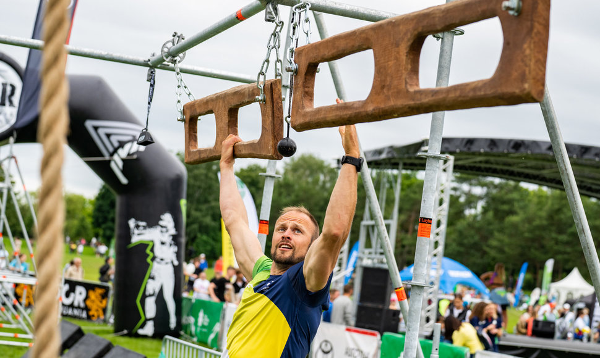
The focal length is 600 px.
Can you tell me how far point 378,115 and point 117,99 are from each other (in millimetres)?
9415

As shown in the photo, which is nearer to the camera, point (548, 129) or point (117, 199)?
point (548, 129)

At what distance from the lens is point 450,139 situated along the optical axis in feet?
39.0

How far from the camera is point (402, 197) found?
59219 millimetres

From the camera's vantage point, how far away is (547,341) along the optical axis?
520 inches

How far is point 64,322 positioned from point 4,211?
3677mm

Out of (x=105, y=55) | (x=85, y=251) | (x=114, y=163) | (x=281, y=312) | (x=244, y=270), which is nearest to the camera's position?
(x=281, y=312)

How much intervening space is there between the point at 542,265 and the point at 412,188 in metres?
13.8

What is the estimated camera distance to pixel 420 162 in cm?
1370

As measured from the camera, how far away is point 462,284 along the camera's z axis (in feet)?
67.7

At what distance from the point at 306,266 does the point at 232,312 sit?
7827 mm

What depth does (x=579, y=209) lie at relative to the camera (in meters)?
2.99

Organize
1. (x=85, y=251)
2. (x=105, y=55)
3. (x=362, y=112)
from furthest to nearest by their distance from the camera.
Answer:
(x=85, y=251), (x=105, y=55), (x=362, y=112)

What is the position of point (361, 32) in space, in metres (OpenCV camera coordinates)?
(0.22, -0.51, 2.12)

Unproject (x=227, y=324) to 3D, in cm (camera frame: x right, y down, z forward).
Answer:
(-121, 246, 1014)

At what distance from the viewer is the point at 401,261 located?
184ft

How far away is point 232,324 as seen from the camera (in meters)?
2.94

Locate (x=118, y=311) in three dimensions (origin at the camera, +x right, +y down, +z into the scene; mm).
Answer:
(-3215, 2349, 10695)

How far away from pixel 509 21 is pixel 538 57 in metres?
0.13

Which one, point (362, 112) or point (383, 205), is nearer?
point (362, 112)

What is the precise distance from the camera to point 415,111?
1922mm

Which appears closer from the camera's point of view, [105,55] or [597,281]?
[597,281]

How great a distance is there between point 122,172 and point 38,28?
3.81m
